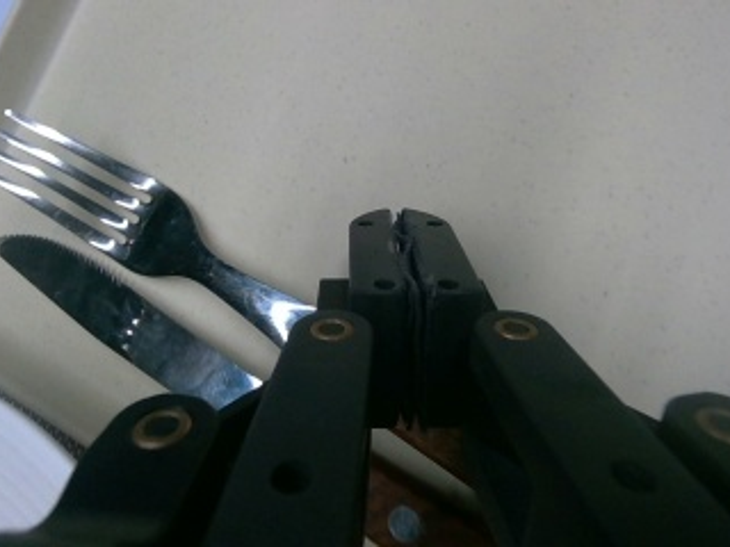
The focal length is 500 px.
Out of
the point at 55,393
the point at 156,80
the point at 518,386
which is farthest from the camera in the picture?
the point at 156,80

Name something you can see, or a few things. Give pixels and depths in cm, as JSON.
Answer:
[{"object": "wooden handle", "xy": [400, 502], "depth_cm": 9.1}, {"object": "fork", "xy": [108, 206], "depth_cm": 13.7}, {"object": "serrated knife", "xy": [112, 313], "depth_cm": 12.6}]

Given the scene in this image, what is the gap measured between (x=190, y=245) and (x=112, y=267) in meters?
0.024

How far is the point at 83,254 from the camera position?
0.447 ft

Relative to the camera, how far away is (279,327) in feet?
0.378

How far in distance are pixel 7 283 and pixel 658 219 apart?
0.167 meters

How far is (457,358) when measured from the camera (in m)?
0.081

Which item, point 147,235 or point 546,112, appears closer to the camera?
point 546,112

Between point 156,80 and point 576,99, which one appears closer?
point 576,99

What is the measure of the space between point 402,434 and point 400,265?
0.100 ft

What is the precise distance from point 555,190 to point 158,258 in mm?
97

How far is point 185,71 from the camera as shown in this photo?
13.9 centimetres

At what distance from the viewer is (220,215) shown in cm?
12.7

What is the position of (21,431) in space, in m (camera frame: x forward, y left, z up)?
(0.091, 0.064, -0.029)

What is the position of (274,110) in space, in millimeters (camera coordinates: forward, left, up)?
(128, 23, 42)

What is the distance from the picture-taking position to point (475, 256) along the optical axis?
0.350ft

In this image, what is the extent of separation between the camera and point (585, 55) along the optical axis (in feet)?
0.357

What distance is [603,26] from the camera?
10.9cm
